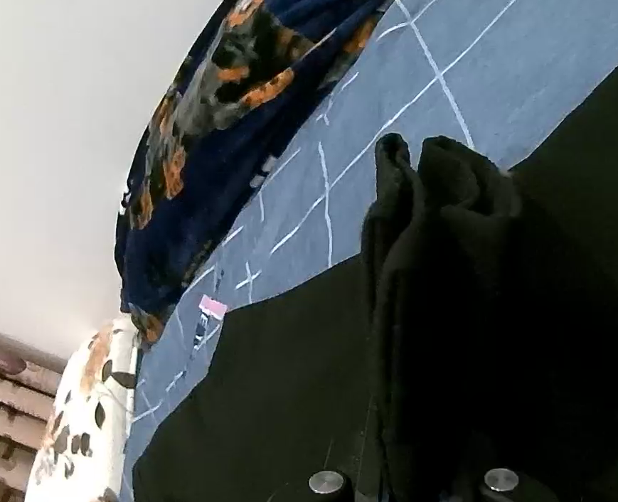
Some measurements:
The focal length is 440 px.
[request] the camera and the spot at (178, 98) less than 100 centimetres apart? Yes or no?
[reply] yes
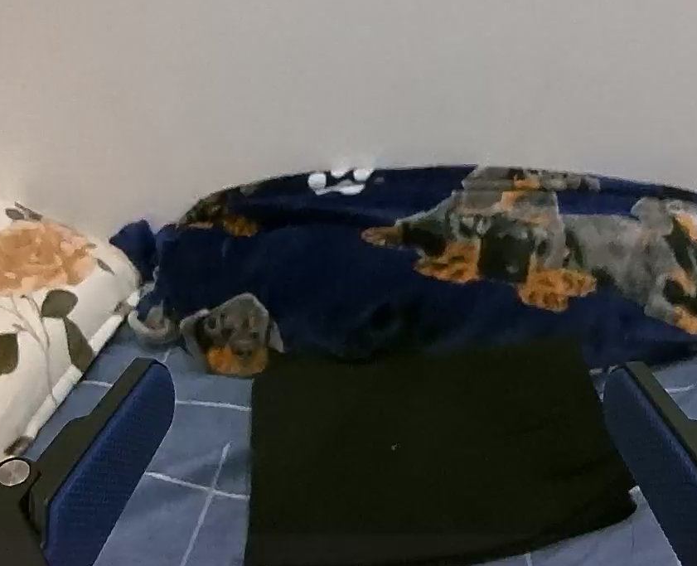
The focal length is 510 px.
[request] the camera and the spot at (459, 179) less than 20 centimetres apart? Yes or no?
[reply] no
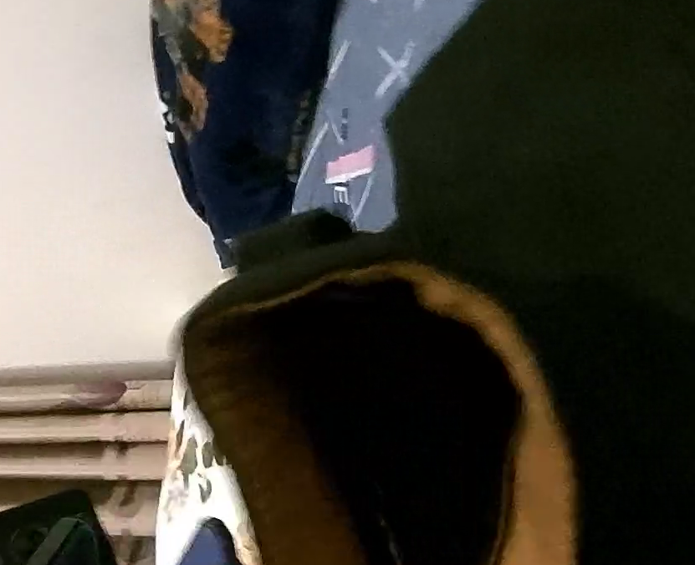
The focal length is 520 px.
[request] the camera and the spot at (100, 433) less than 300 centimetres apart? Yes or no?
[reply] yes
